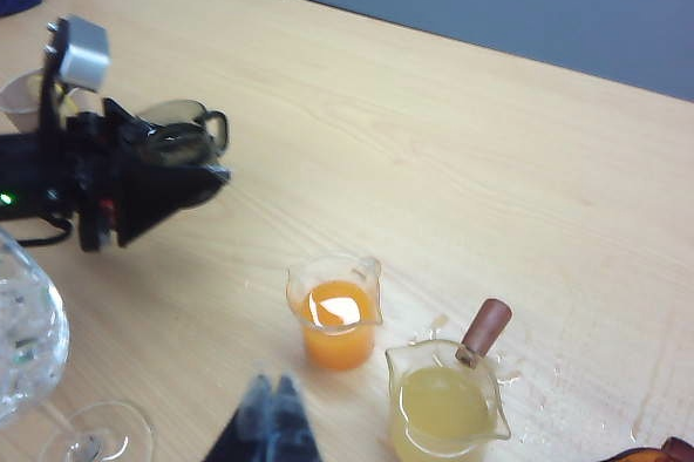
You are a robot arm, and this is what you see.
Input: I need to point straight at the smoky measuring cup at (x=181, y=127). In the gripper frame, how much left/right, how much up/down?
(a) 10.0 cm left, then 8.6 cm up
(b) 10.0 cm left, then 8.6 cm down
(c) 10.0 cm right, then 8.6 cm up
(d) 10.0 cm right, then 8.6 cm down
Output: b
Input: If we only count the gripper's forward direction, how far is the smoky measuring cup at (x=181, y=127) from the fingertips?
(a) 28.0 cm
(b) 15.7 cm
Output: a
